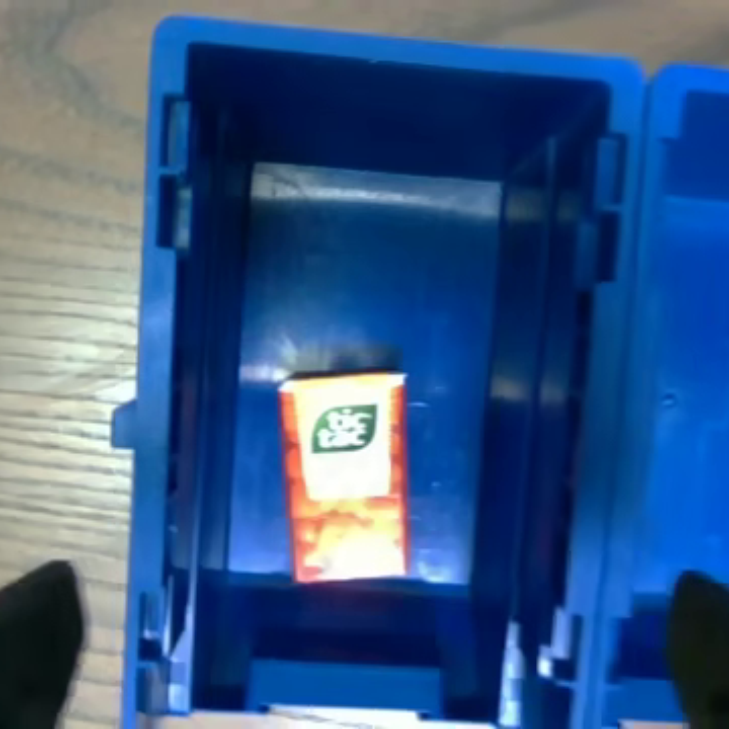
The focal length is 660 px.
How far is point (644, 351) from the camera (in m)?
0.13
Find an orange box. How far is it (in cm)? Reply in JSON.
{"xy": [341, 408], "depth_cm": 19.2}
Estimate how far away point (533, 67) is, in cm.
12.4
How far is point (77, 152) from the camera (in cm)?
20.8
